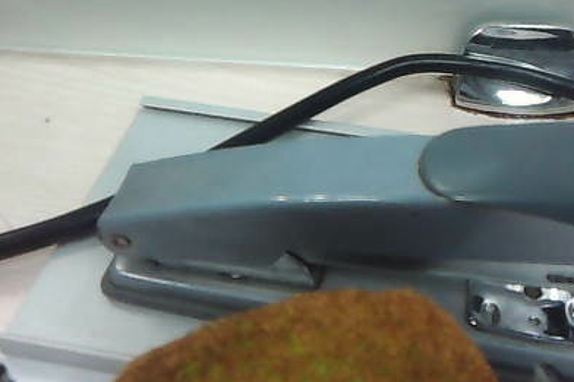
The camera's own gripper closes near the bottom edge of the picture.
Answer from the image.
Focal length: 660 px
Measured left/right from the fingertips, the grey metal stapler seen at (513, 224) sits 1.7in to the right.
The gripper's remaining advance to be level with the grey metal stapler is 1.4in.
